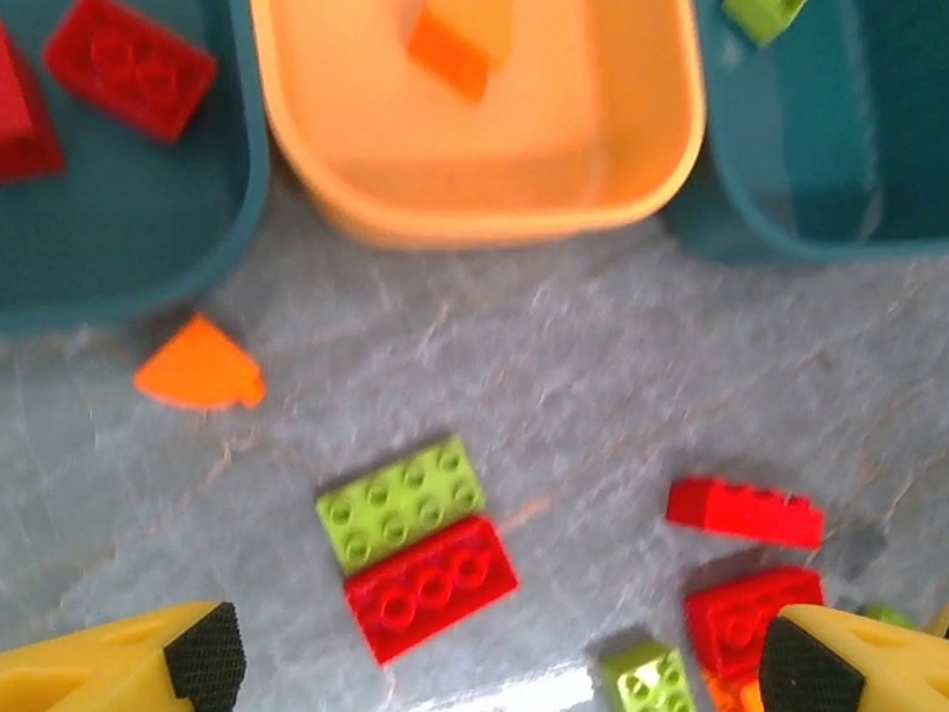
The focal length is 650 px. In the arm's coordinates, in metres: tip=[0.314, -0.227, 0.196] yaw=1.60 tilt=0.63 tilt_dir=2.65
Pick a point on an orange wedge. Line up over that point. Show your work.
Orange wedge: pixel (199, 366)
Where the gripper would land: (359, 519)
Offset right in the picture ≈ -0.058 m
Offset up in the picture ≈ 0.057 m
Picture right, in the arm's axes = (cos(yaw), sin(yaw)) = (cos(1.60), sin(1.60)) = (-0.029, 1.000)
Picture up, in the arm's axes = (-sin(yaw), cos(yaw)) = (-1.000, -0.029)
Move = offset right × picture right + offset up × picture up = -0.058 × (-0.029, 1.000) + 0.057 × (-1.000, -0.029) = (-0.055, -0.060) m
New position = tip + move = (0.314, -0.227) + (-0.055, -0.060) = (0.259, -0.287) m
Length of the move = √((-0.055)² + (-0.060)²) = 0.081 m
Already lined up (within 0.02 m)? 0.081 ≥ 0.02, so no
